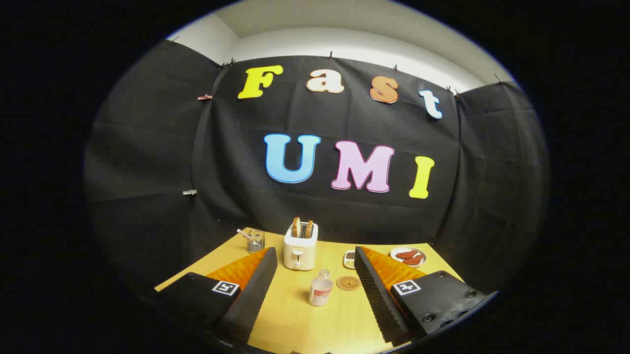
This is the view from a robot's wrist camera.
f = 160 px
Q1. distance camera the spot at (352, 83)
Roughly is fine. Tell me briefly.
A1. Roughly 80 centimetres from the viewpoint.

Q2. Give me the range from the camera to the spot at (206, 273). Roughly is fine. Tell me briefly.
A2. 39 centimetres or so.

Q3. Compute the depth of the spot at (295, 134) in camera coordinates. Roughly is fine. Tell me briefly.
A3. Looks like 84 centimetres.

